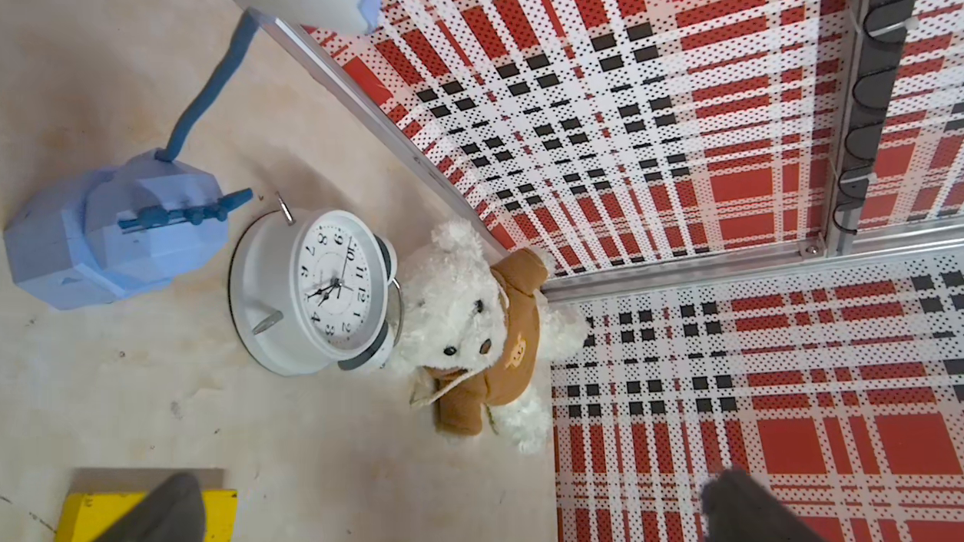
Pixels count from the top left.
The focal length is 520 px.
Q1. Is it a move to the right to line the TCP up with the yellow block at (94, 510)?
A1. Nope.

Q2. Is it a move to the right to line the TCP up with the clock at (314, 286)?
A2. Nope.

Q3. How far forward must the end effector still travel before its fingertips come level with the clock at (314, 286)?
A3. ~23.4 centimeters.

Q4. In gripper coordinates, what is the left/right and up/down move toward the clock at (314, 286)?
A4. Left 9.4 centimeters, then down 11.9 centimeters.

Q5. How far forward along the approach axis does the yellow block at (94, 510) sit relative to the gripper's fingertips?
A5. ~9.4 centimeters.

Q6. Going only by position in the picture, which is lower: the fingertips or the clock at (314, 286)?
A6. The fingertips.

